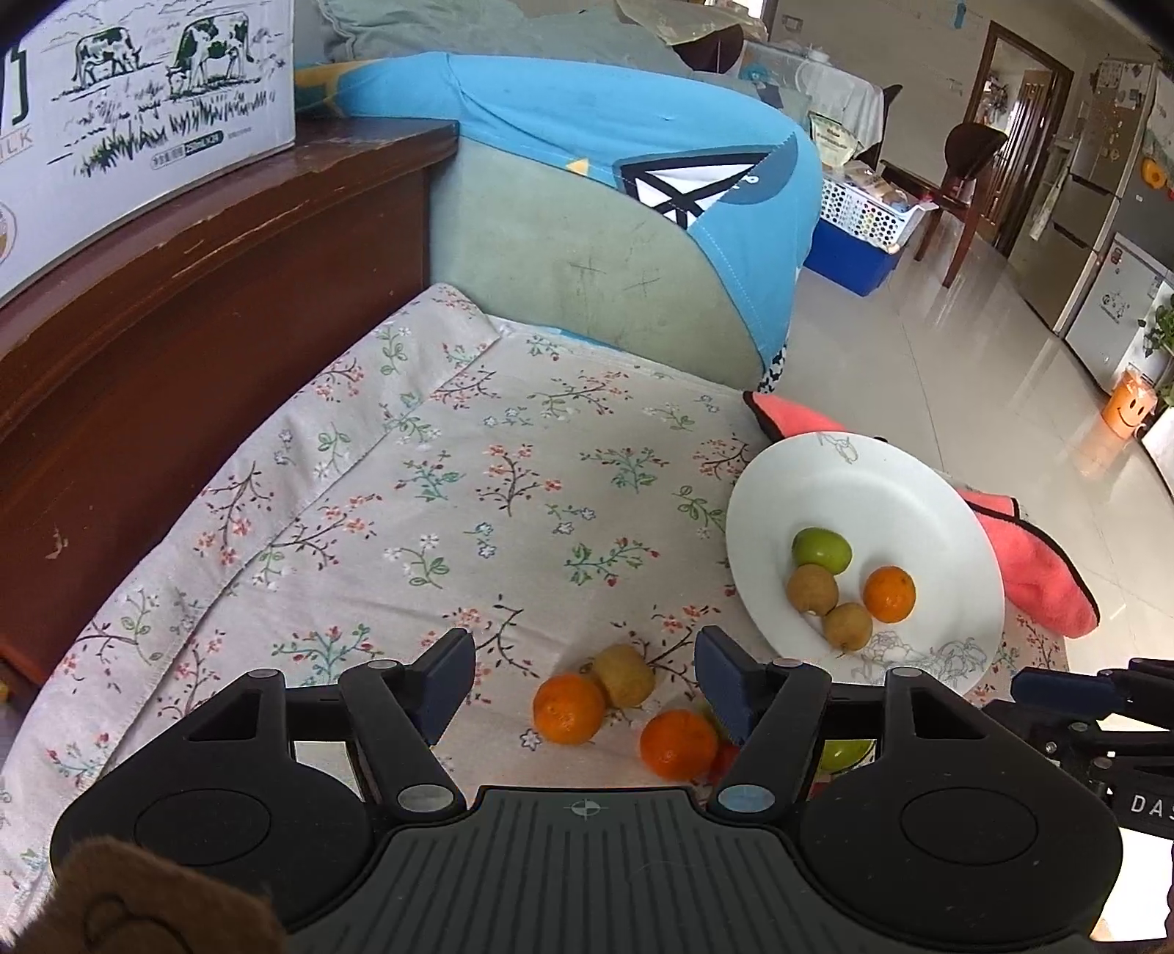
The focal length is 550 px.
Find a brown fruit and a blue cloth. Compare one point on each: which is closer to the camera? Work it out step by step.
Brown fruit: pixel (624, 674), depth ≈ 23.3 cm
Blue cloth: pixel (624, 133), depth ≈ 33.3 cm
Depths: 23.3 < 33.3
Closer to the camera: brown fruit
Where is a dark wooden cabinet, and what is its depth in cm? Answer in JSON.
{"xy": [184, 331], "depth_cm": 20.9}
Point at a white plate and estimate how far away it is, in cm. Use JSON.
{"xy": [881, 500], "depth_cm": 34.6}
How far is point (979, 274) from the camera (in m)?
2.401
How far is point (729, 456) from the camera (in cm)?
38.0
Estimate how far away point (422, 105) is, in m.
0.351
